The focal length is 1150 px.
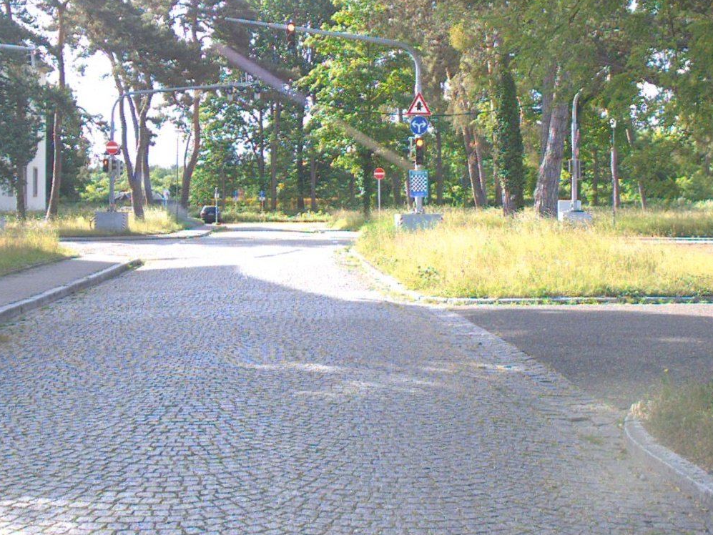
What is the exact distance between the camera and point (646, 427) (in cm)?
808

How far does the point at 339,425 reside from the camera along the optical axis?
8019 millimetres

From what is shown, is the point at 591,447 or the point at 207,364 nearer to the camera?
the point at 591,447

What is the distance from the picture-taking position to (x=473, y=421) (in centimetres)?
849

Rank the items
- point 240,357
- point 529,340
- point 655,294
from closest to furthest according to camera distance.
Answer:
point 240,357, point 529,340, point 655,294

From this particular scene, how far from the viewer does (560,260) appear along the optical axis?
2028 centimetres

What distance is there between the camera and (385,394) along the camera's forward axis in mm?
9505

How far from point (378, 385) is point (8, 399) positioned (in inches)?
119

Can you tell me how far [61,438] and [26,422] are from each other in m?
0.64

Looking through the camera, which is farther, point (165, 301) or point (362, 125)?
point (362, 125)

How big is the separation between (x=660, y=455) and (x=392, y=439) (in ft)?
5.59

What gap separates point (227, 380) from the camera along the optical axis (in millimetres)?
9931

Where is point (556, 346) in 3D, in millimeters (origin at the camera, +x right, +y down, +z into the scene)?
(2155, 810, 12657)

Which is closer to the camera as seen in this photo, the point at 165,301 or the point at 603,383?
the point at 603,383

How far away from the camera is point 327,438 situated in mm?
7679

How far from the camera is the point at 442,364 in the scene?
449 inches

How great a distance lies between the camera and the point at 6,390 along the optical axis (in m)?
9.67

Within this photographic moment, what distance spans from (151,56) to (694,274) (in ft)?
138

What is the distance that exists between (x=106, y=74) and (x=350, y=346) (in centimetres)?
4479

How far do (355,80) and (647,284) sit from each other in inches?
1981

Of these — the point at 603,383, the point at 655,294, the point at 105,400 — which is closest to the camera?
the point at 105,400

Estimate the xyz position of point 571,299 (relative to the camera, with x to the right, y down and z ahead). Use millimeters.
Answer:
(3424, 475, 18667)

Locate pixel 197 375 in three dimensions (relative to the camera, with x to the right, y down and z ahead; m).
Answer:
(-1.40, 0.90, 10.13)
